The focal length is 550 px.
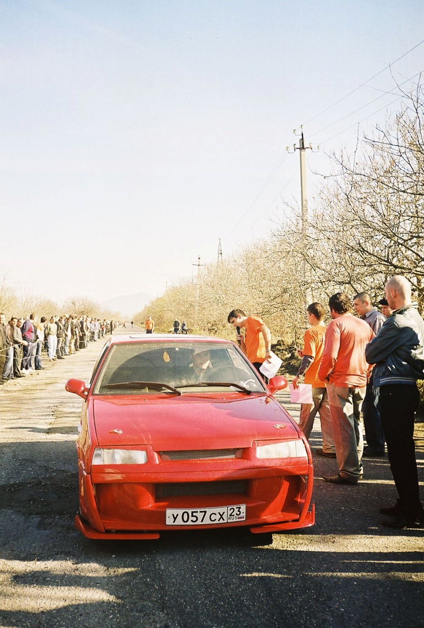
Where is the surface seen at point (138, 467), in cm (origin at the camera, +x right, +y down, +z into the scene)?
(-49, 104, 375)

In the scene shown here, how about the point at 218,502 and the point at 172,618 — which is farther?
the point at 218,502

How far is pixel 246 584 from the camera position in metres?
3.38

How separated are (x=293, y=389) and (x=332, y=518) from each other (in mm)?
2131

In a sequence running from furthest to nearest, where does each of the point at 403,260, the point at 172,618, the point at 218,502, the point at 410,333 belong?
the point at 403,260, the point at 410,333, the point at 218,502, the point at 172,618

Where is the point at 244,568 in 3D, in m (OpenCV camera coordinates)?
(0.21, 1.66, 3.63)

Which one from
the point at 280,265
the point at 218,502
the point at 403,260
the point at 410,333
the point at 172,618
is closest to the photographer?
the point at 172,618

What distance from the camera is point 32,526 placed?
14.5 feet

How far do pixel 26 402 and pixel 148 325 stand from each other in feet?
73.6

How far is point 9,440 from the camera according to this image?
8034 millimetres

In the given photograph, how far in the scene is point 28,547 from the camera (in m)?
3.96

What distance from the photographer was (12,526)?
4.41m

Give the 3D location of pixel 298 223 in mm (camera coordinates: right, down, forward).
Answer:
(2801, -2921, 17879)

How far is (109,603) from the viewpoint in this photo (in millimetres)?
3137

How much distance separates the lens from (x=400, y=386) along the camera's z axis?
4588mm

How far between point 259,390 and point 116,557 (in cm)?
198

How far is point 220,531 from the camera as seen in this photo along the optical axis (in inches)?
171

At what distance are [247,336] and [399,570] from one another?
4.92 metres

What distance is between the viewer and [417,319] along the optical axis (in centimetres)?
480

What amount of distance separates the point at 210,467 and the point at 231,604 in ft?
2.90

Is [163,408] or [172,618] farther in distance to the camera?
[163,408]

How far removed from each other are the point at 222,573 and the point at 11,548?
155cm

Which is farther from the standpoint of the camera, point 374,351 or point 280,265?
point 280,265
